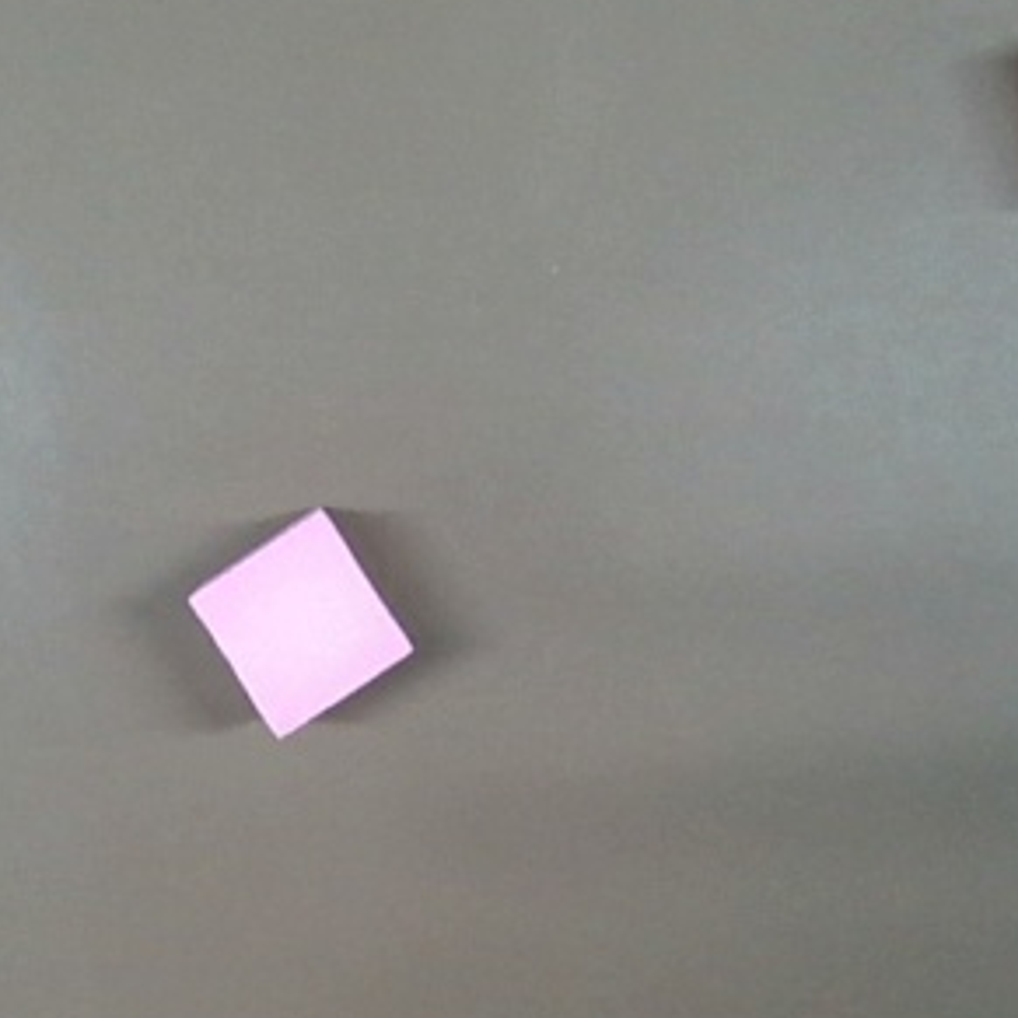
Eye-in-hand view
1. how wide the pink block is (inches)? Digits only.
2.4
2. Camera distance of the pink block (inches)? Digits only.
19.5
